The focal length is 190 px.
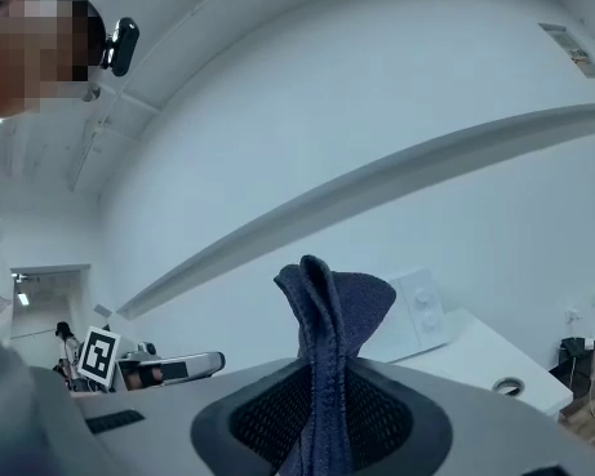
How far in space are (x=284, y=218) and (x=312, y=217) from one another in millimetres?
169

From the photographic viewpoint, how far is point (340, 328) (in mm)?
90

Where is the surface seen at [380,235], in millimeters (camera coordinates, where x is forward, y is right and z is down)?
(902, 402, -18)

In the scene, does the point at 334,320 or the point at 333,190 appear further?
the point at 333,190

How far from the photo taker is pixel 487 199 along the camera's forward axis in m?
0.688

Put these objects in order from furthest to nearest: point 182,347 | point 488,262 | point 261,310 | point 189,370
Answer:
point 182,347, point 261,310, point 488,262, point 189,370

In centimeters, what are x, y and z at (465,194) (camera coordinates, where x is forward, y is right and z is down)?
(74.1, 79.9, -24.0)

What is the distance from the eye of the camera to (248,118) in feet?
3.668

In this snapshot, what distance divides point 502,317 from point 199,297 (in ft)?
6.347

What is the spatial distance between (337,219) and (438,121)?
2.222 ft

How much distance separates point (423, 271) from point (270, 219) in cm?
83.2

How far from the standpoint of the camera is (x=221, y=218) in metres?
1.126

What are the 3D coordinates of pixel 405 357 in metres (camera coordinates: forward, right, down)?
(0.470, 0.325, 0.366)

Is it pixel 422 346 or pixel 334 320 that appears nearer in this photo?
pixel 334 320

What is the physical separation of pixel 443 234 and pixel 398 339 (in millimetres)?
592

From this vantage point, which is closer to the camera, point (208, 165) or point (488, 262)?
point (488, 262)

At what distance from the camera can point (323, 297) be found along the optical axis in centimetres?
9.7

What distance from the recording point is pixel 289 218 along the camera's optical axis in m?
1.119

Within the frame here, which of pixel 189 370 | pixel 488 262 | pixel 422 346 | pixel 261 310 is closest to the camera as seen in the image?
pixel 189 370

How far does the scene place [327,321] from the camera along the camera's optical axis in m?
0.092

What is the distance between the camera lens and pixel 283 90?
1.036 meters

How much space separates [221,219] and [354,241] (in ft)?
2.477

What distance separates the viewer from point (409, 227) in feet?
2.772
